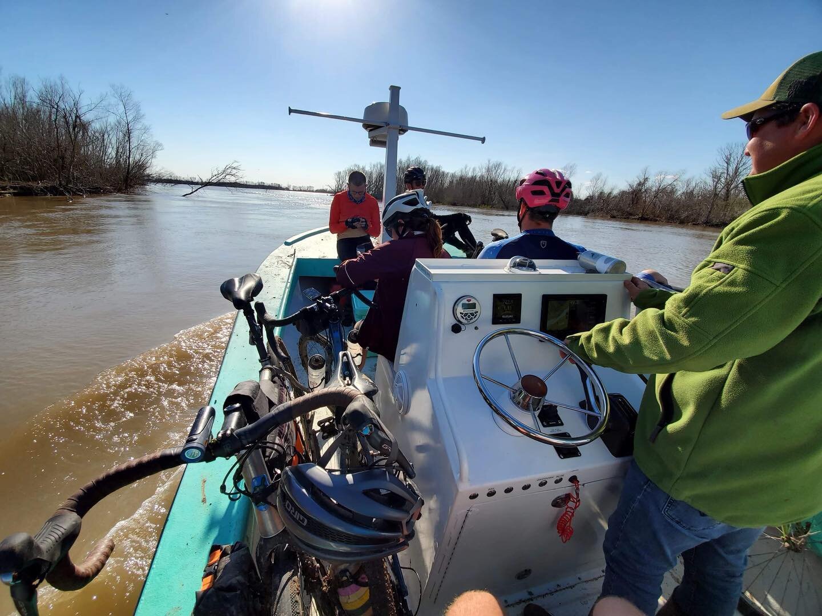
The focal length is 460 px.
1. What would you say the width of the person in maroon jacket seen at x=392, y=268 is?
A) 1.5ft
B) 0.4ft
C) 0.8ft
A
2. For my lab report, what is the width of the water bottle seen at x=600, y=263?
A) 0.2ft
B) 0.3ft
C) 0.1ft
A
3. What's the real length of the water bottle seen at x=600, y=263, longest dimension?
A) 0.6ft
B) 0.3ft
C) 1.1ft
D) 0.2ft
A
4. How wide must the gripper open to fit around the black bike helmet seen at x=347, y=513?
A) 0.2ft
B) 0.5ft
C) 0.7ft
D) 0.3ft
C
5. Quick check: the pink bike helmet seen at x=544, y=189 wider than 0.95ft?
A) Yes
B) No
B
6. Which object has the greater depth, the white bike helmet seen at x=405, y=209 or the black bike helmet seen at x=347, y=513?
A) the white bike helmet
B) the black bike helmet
A
